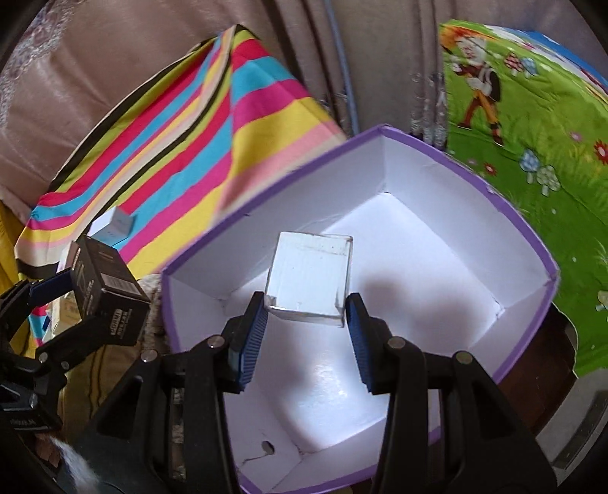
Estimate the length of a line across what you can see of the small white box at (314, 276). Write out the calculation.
Real size ~ 3.9 cm
Edges: (268, 271), (349, 281)
Apparent size = sqrt((349 - 268)**2 + (281 - 271)**2) = 82 px
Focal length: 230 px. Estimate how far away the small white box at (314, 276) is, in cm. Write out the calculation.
Depth = focal length * real size / apparent size = 230 * 3.9 / 82 = 10.9 cm
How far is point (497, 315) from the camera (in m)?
0.19
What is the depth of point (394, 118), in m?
0.84
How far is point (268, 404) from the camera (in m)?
0.21
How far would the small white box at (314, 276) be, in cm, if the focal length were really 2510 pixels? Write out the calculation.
Depth = focal length * real size / apparent size = 2510 * 3.9 / 82 = 119.4 cm
